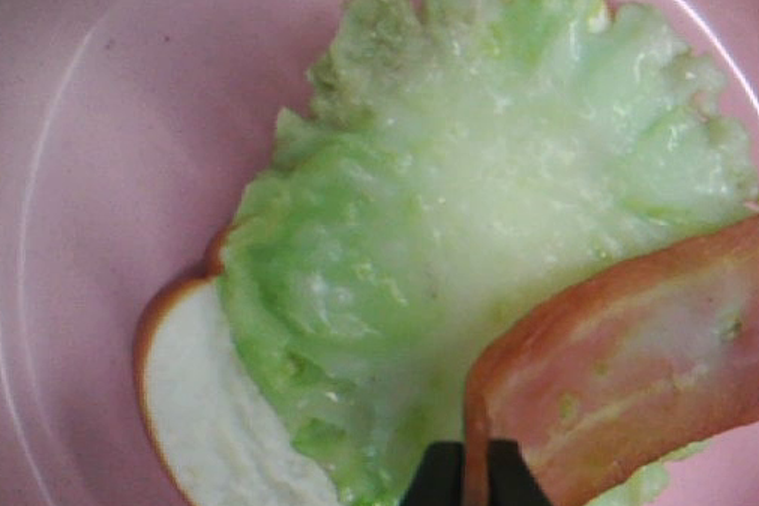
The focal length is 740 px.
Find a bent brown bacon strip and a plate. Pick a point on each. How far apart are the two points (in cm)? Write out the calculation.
Bent brown bacon strip: at (704, 334), depth: about 15.3 cm
Plate: at (137, 89), depth: about 14.9 cm
Offset in the image plane: about 12.4 cm
Depth offset = 15.3 - 14.9 = 0.4 cm
Straight-line distance = sqrt(offset in the image plane^2 + depth offset^2) = sqrt(12.4^2 + 0.4^2) = 12.4 cm
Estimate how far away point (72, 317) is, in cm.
14.8
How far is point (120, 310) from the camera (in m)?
0.15
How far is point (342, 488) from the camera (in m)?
0.14
